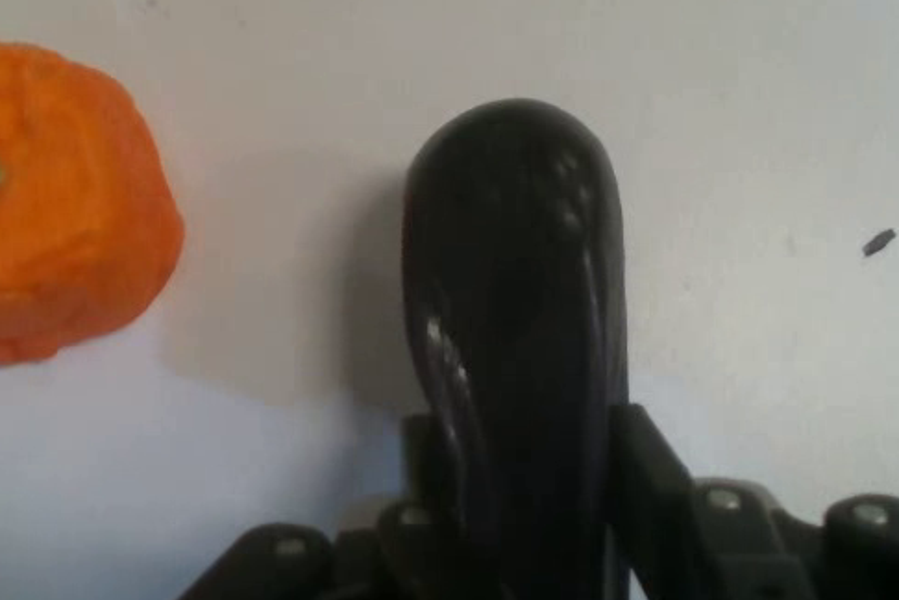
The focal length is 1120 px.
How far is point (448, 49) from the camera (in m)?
0.249
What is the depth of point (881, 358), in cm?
23.8
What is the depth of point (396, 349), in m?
0.239
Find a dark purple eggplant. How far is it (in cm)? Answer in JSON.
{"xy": [511, 230], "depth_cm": 18.4}
